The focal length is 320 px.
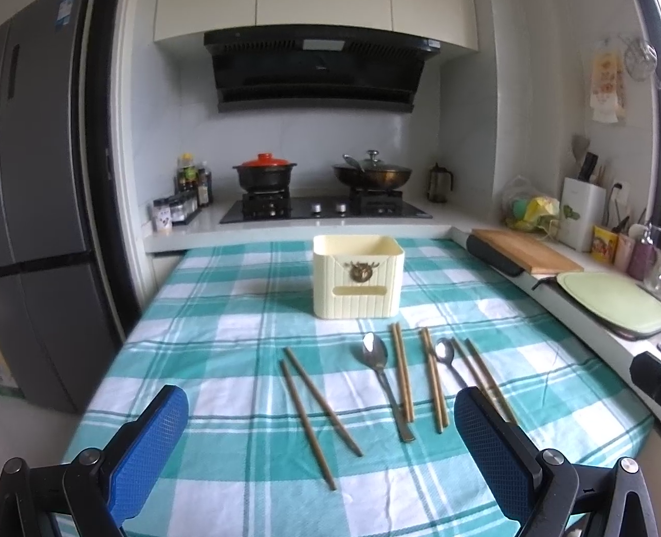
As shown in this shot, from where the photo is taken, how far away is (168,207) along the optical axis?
946 mm

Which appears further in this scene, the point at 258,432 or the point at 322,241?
the point at 322,241

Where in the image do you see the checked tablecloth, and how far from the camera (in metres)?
(230, 513), 0.227 metres

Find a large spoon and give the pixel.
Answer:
(382, 374)

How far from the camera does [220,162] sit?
54.54 inches

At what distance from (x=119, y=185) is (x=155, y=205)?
168 millimetres

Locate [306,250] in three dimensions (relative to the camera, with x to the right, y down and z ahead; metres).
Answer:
(-0.071, -0.053, 0.929)

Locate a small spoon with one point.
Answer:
(447, 355)

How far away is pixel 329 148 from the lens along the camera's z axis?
1447 millimetres

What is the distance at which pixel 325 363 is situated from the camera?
465mm

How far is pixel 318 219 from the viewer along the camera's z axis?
1058 mm

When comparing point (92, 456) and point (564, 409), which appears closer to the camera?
point (92, 456)

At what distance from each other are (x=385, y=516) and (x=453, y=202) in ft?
4.660

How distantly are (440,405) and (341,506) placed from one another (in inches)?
7.65

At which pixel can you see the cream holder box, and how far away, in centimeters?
(357, 276), 55.0 centimeters

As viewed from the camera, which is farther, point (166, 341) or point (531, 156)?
point (531, 156)

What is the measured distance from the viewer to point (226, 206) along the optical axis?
1311mm

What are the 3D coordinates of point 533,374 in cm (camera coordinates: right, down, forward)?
(33.3, 16.4, 41.8)

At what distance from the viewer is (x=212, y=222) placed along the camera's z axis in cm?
104.6

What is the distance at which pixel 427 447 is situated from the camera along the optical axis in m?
0.312

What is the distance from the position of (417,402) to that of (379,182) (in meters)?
0.911
